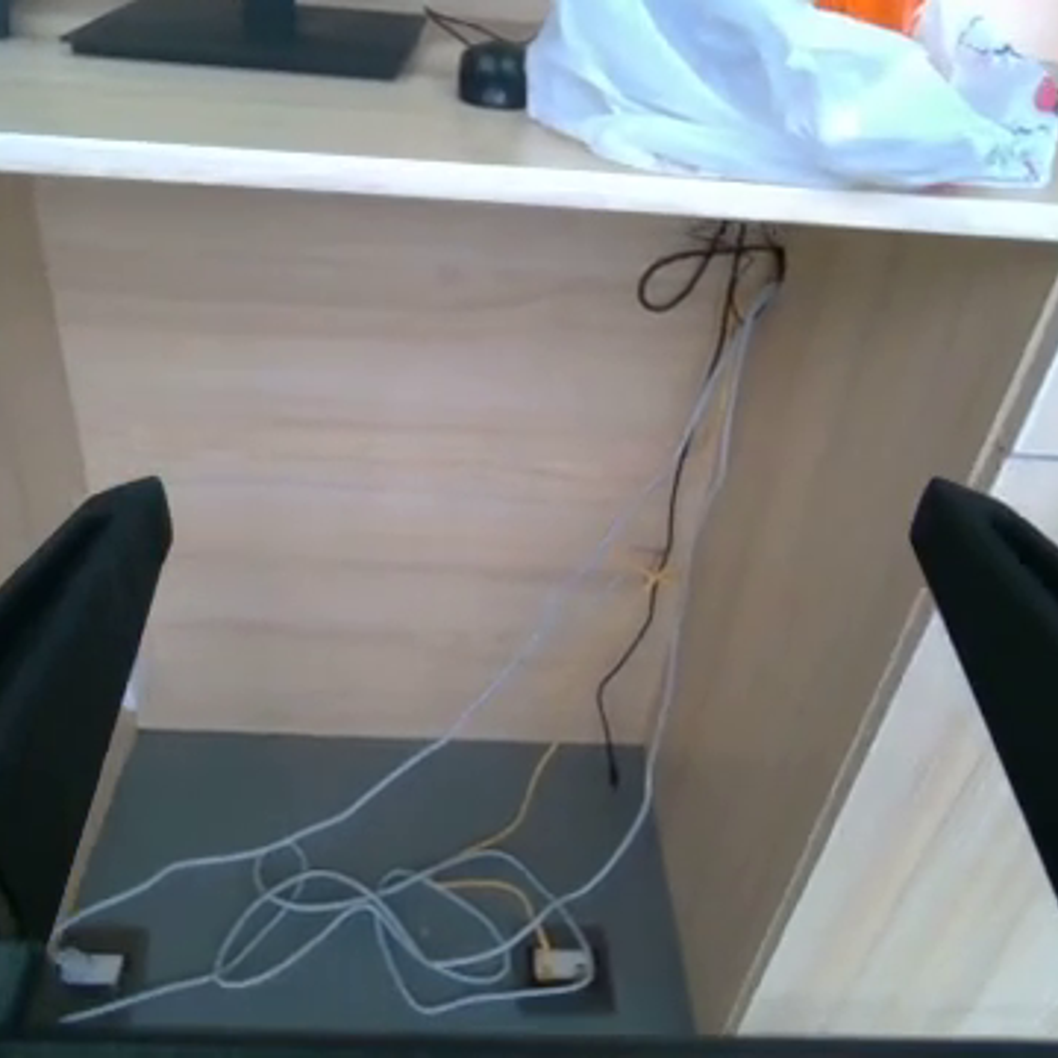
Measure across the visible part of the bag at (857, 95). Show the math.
Real size ≈ 28.9 cm
Edges: (526, 85), (1055, 101)
Apparent size = √((1055 − 526)² + (101 − 85)²) = 529 px
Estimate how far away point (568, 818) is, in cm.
122.9
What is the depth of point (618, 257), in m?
0.921
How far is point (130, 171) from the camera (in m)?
0.459
